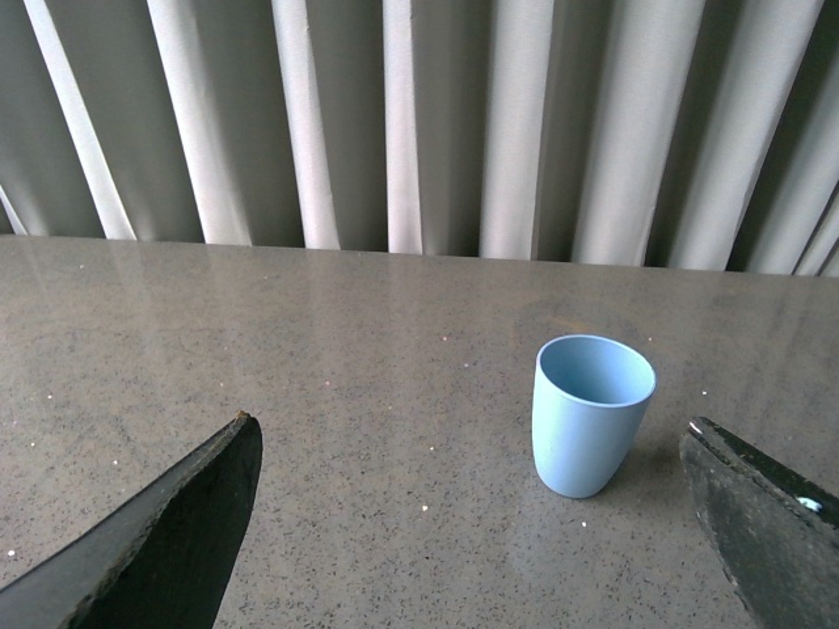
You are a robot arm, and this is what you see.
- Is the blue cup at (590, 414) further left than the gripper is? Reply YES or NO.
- NO.
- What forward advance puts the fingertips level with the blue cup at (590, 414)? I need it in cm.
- Approx. 17.4 centimetres.
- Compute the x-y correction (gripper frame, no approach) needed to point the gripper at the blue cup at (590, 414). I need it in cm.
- Right 9.8 centimetres, down 14.2 centimetres.
